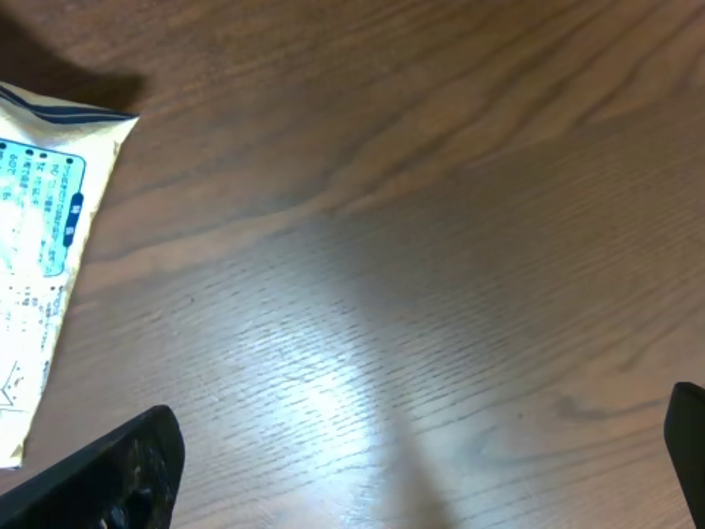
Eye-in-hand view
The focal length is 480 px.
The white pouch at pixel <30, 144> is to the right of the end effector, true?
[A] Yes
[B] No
B
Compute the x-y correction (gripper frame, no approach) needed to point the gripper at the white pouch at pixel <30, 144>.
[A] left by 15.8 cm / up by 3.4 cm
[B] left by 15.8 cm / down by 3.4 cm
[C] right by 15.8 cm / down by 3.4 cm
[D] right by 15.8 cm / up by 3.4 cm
A
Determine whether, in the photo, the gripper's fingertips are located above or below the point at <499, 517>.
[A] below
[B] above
B
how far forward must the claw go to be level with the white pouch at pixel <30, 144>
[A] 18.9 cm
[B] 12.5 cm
B
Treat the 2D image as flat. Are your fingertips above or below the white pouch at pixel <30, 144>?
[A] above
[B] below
B
